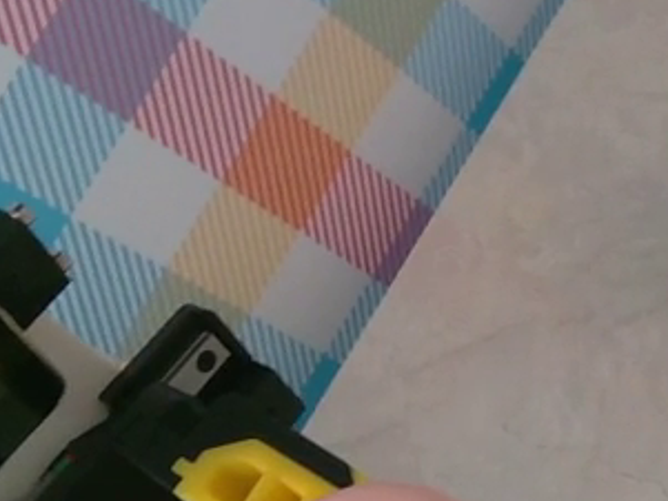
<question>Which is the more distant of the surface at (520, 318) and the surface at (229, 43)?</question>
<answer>surface at (229, 43)</answer>
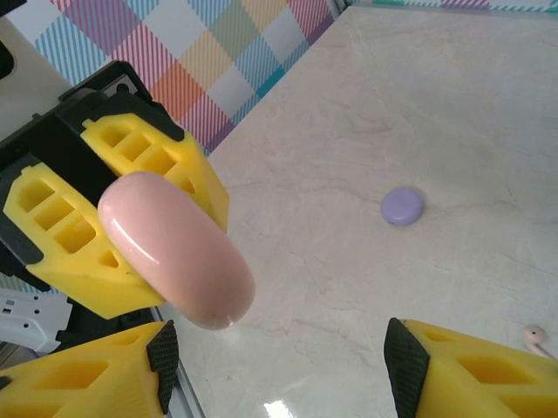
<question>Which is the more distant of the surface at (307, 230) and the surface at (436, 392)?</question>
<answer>surface at (307, 230)</answer>
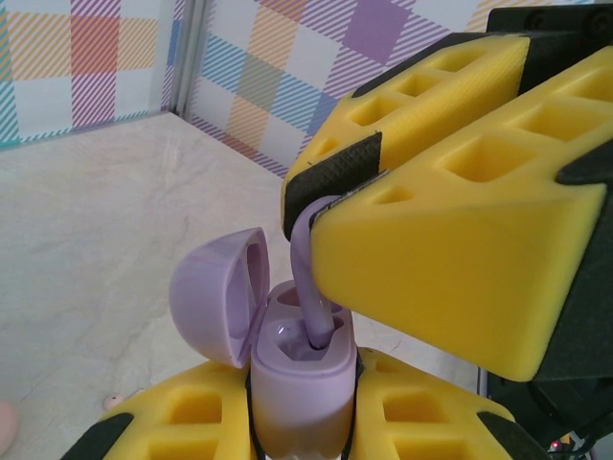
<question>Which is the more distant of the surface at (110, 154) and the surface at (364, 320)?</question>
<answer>surface at (110, 154)</answer>
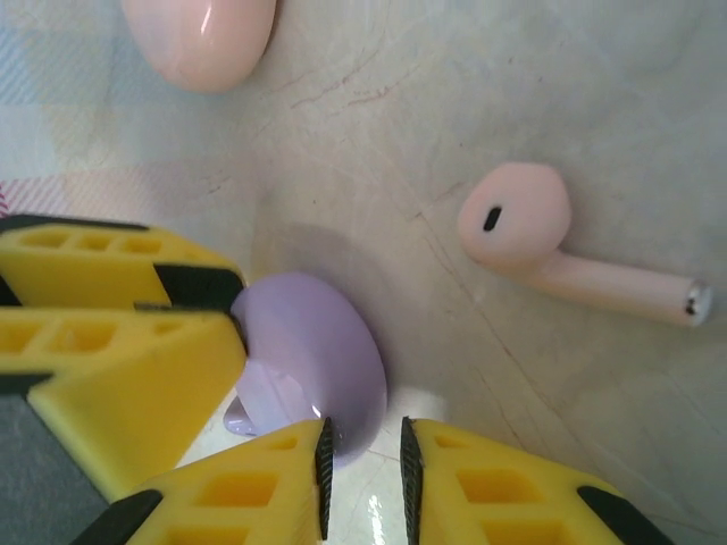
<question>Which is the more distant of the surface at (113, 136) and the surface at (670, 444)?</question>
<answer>surface at (113, 136)</answer>
